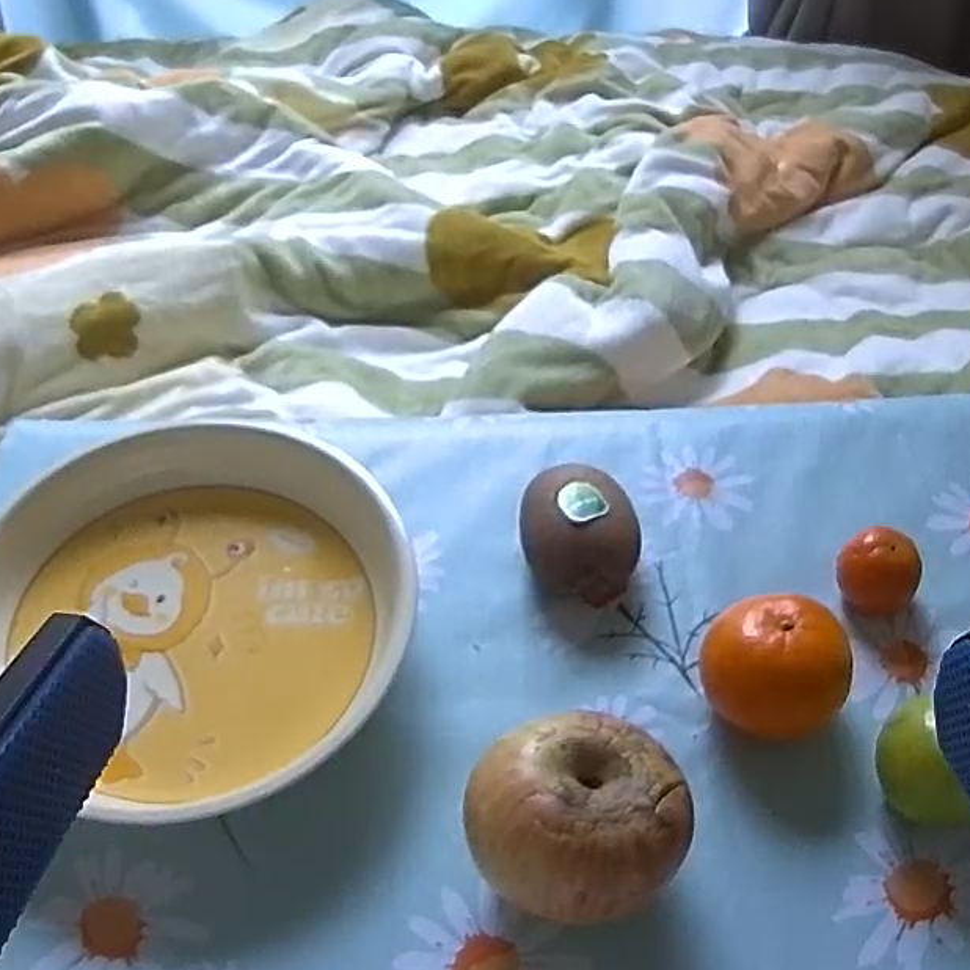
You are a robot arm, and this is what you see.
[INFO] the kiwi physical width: 2.0 inches.
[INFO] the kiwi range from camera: 14.9 inches.
